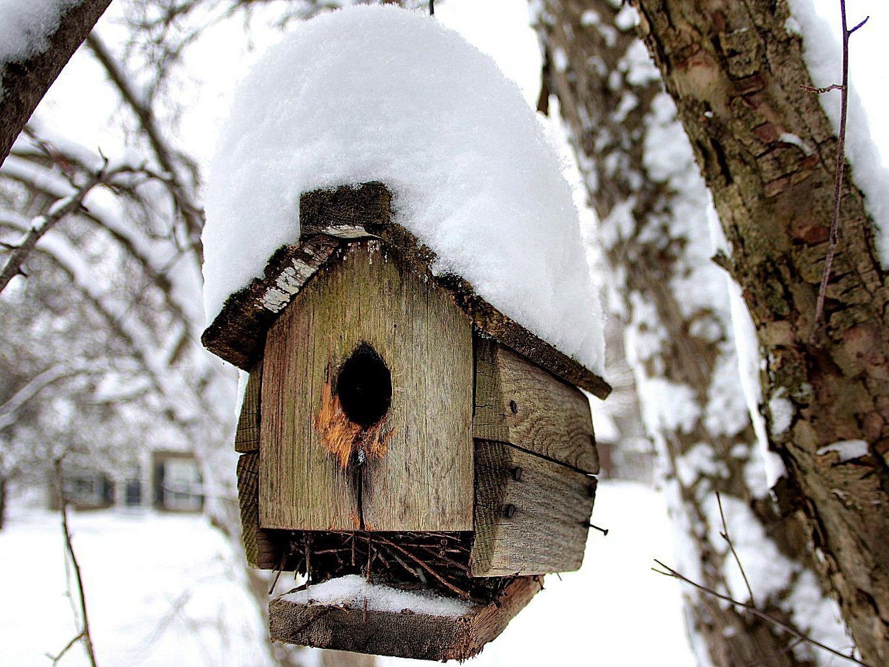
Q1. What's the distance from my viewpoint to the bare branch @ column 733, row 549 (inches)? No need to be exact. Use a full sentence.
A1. Measured from the camera, the bare branch @ column 733, row 549 is 20 in away.

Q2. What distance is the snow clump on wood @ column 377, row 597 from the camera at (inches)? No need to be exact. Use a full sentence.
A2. Along the camera's viewing axis, the snow clump on wood @ column 377, row 597 is 20 in out.

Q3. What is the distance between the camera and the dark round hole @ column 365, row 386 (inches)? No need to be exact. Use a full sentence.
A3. Along the camera's viewing axis, the dark round hole @ column 365, row 386 is 22 in out.

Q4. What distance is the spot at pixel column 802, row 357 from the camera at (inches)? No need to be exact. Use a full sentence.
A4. From where the picture was taken, the spot at pixel column 802, row 357 is about 21 in away.

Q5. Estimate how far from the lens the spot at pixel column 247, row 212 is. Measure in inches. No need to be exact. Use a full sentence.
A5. The spot at pixel column 247, row 212 lies at roughly 20 in from the camera.

